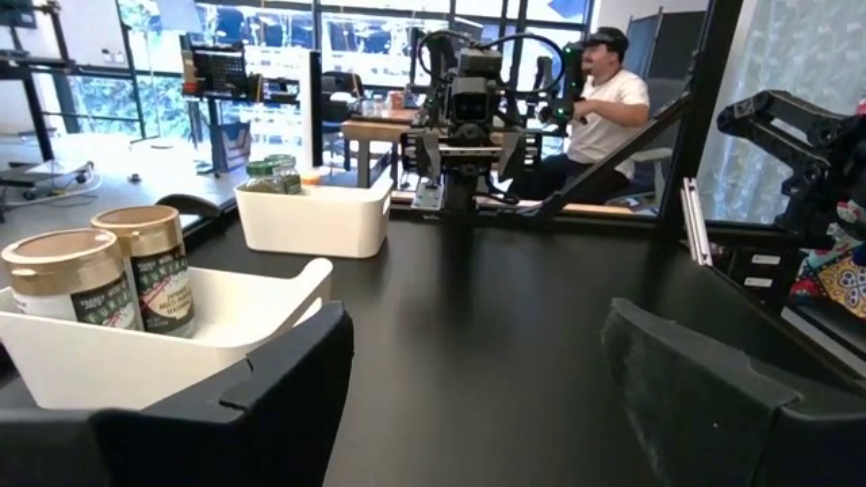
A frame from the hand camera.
Question: How far do the fingertips need to slide left or right to match up with the jar located at (64, 264)?
Answer: 9.7 inches to the left

Question: Tool tip moves 3.3 inches along its heading. Still short of the jar located at (64, 264) afterwards?
Answer: Yes

